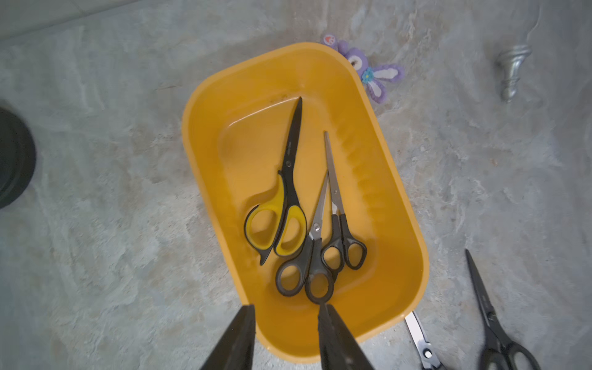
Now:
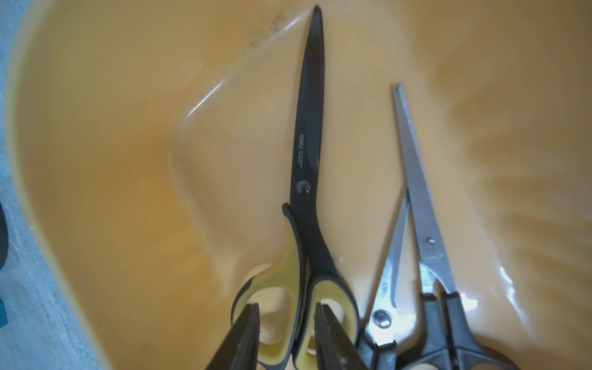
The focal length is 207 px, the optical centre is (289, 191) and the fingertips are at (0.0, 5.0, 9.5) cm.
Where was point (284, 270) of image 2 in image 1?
[276, 201]
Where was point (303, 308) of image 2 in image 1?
[282, 219]
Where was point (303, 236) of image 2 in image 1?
[286, 187]
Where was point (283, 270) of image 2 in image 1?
[275, 201]
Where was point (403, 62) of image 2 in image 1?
[328, 123]
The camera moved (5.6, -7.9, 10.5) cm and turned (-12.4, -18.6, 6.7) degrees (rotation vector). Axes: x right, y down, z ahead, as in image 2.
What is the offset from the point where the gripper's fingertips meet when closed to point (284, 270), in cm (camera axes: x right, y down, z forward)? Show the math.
In image 1: (276, 201)
Lens distortion: small
Corrected for the turn = (276, 201) rotated by (12.4, 18.6, -6.7) degrees = (343, 153)
Parallax in y = 153 - 270 = -117 px
Pixels from centre = 153 - 191 = -38 px
Depth = (focal length * move down - pixels from centre * move ahead) / parallax = (207 * (-7.9) - (-38) * 10.5) / (-117) = (-1635.3 - (-399)) / (-117) = -1236.3 / (-117) = 10.6 cm
Right of the camera ≈ -0.3 cm
Down from the camera ≈ 3.8 cm
From the fingertips = (right, down, depth) - fingertips = (-0.3, 3.8, 10.6) - (0.0, 5.0, 9.5) = (-0.3, -1.2, 1.1) cm
Is that point where the fingertips would close? no
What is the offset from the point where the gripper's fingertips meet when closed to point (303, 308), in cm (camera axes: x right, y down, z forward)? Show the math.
In image 1: (282, 219)
Lens distortion: small
Corrected for the turn = (282, 219) rotated by (12.4, 18.6, -6.7) degrees = (352, 170)
Parallax in y = 170 - 308 = -138 px
Pixels from centre = 170 - 191 = -21 px
Depth = (focal length * move down - pixels from centre * move ahead) / parallax = (207 * (-7.9) - (-21) * 10.5) / (-138) = (-1635.3 - (-220.5)) / (-138) = -1414.8 / (-138) = 10.3 cm
Right of the camera ≈ 0.7 cm
Down from the camera ≈ 5.4 cm
From the fingertips = (right, down, depth) - fingertips = (0.7, 5.4, 10.3) - (0.0, 5.0, 9.5) = (0.7, 0.4, 0.8) cm
Is that point where the fingertips would close? maybe
